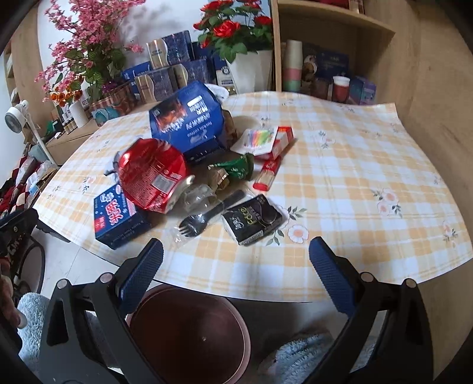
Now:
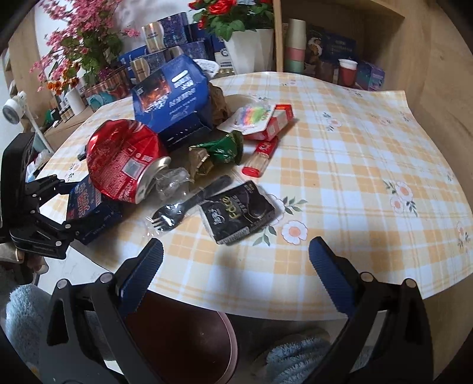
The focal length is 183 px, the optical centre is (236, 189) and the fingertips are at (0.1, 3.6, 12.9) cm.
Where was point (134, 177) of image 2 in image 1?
[164, 191]
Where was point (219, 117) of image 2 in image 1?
[229, 138]
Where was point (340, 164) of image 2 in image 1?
[333, 177]
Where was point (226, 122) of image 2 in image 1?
[237, 143]
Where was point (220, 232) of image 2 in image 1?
[241, 235]
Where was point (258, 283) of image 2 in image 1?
[272, 274]
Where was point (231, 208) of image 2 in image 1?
[249, 216]
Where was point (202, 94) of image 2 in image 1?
[218, 119]
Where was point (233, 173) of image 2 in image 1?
[245, 188]
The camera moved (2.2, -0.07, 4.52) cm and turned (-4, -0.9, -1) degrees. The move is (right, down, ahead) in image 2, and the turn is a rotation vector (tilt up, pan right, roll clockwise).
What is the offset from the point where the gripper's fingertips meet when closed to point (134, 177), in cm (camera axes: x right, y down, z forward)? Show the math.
In image 1: (164, 191)
Lens distortion: too large to triangulate
Estimated depth ≈ 17.0 cm
Right of the camera ≈ -10.8 cm
Down from the camera ≈ -1.3 cm
Offset = (right, down, depth) − fingertips = (-10.8, -1.3, 17.0) − (0.1, 3.6, 12.9) = (-10.9, -4.9, 4.1) cm
If I closed now, would that point be between the fingertips? no
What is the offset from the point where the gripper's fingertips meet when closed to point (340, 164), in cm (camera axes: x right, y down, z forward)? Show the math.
In image 1: (333, 177)
Lens distortion: too large to triangulate
Estimated depth ≈ 22.3 cm
Right of the camera ≈ 14.4 cm
Down from the camera ≈ -3.5 cm
Offset = (right, down, depth) − fingertips = (14.4, -3.5, 22.3) − (0.1, 3.6, 12.9) = (14.3, -7.1, 9.4) cm
If I closed now, would that point be between the fingertips? no
